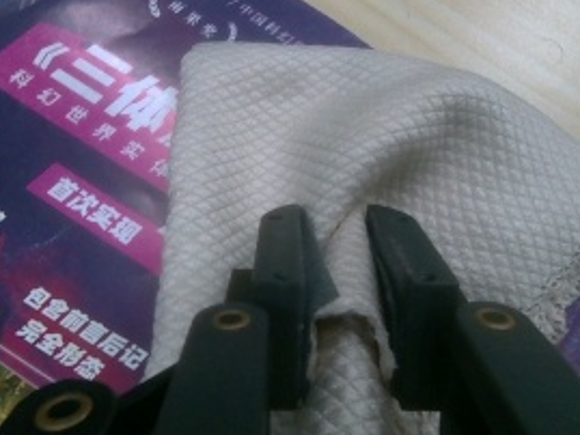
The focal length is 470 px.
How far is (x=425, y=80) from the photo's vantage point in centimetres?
10.4

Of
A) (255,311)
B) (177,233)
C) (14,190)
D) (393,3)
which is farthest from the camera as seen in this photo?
(393,3)

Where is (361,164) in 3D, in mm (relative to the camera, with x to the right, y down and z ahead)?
(14, -11, 94)

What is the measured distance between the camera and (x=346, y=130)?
9.9cm

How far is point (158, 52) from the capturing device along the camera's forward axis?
5.47 inches

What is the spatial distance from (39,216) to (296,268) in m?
0.08

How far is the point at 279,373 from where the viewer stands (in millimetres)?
70

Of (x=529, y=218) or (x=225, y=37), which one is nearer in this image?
(x=529, y=218)

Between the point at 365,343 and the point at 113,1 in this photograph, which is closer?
the point at 365,343

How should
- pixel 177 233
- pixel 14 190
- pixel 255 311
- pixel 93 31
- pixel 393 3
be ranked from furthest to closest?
pixel 393 3
pixel 93 31
pixel 14 190
pixel 177 233
pixel 255 311

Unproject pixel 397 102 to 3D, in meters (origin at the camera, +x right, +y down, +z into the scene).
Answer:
(0.023, -0.024, 0.098)

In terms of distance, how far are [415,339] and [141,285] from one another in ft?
0.22

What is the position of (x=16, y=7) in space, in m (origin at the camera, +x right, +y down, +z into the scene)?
(-0.084, -0.064, 0.142)

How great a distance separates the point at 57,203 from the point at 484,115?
0.10m

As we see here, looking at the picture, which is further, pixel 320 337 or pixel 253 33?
pixel 253 33

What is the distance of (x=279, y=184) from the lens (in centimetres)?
10.1

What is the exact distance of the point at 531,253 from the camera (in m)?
0.10

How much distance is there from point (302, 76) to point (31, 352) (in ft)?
0.30

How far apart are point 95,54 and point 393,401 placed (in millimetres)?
124

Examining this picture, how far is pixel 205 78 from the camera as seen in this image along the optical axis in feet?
0.38

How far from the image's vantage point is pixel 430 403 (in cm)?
7.3

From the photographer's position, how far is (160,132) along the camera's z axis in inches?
4.96

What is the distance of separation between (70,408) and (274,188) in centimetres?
5.8
